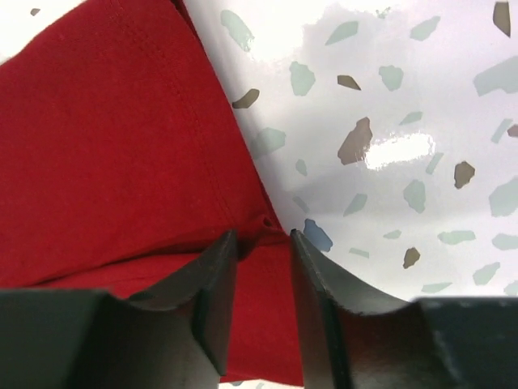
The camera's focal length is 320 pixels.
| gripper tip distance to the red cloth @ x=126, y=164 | 3.3 inches |
